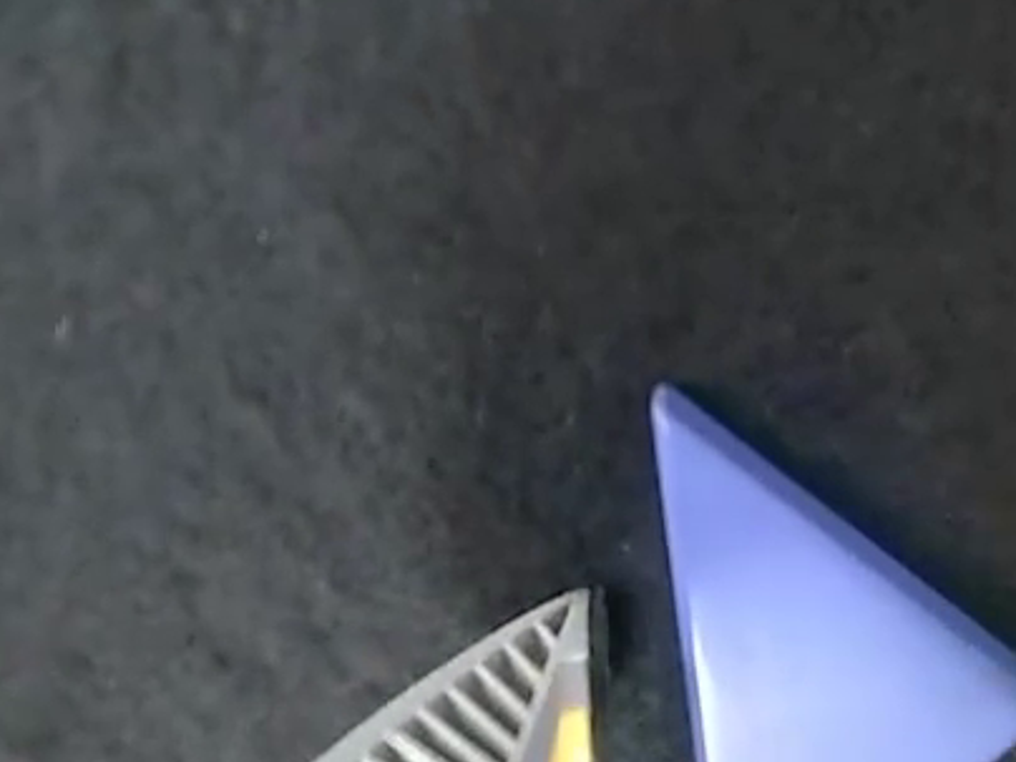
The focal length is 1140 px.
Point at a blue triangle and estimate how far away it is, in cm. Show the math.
Position in the image: (848, 697)
Opposite edges: (687, 684), (999, 644)
Span in pixels = sqrt((999 - 687)^2 + (684 - 644)^2) = 315 px
True span ≈ 3.0 cm
Distance from the camera = focal length * true span / span in pixels = 1140 * 3.0 / 315 = 10.9 cm
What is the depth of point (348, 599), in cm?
11.2
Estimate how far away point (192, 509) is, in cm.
10.7
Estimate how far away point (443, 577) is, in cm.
11.1
